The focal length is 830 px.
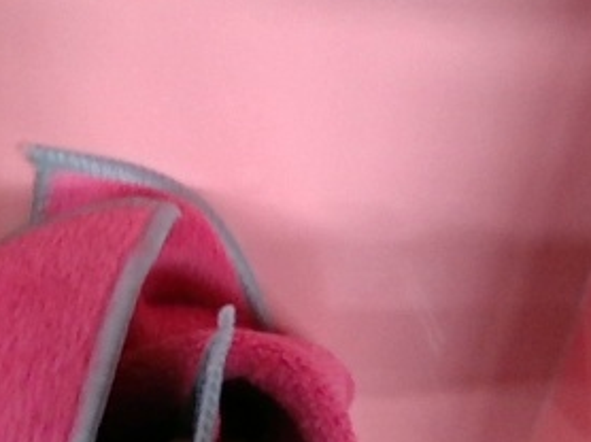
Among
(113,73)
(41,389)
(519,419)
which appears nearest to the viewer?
(41,389)

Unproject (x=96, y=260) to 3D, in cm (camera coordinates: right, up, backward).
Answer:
(-4.8, -0.9, -19.7)

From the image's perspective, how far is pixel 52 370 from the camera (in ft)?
0.59

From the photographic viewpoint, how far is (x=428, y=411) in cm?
27.5

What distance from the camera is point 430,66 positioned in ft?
0.70

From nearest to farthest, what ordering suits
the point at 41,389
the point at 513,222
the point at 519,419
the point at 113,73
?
the point at 41,389
the point at 113,73
the point at 513,222
the point at 519,419

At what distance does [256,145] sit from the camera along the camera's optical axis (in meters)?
0.22

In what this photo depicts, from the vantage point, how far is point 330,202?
23.2cm

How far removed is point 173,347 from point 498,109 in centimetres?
10.8

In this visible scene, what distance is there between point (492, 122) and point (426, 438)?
0.381ft

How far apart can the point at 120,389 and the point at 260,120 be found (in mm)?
80

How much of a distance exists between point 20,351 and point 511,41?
14.3cm

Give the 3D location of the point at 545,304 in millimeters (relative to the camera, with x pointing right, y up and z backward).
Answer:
(77, -26, -257)

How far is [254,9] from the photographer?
0.20 m

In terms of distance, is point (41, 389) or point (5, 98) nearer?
point (41, 389)

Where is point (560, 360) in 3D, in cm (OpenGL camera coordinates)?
(8.5, -4.4, -26.8)

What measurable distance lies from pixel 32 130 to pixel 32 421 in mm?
78

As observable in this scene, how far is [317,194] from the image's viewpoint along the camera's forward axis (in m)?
0.23

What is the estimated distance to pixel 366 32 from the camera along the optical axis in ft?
0.68

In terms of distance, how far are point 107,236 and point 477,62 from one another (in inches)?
4.14

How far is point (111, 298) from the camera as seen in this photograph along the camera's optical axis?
0.612 feet

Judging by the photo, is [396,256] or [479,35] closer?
[479,35]
